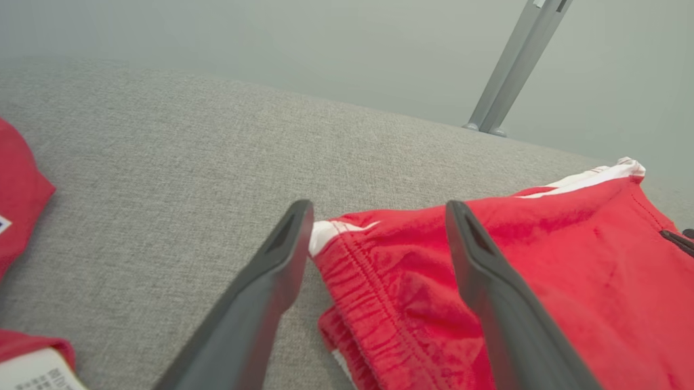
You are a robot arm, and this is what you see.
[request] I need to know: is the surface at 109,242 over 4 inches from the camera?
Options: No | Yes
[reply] Yes
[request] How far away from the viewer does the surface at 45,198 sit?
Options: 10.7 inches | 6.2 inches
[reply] 6.2 inches
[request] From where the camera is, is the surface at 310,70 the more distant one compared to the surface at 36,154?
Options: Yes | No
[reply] Yes
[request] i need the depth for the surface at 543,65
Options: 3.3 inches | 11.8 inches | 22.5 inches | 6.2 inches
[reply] 22.5 inches
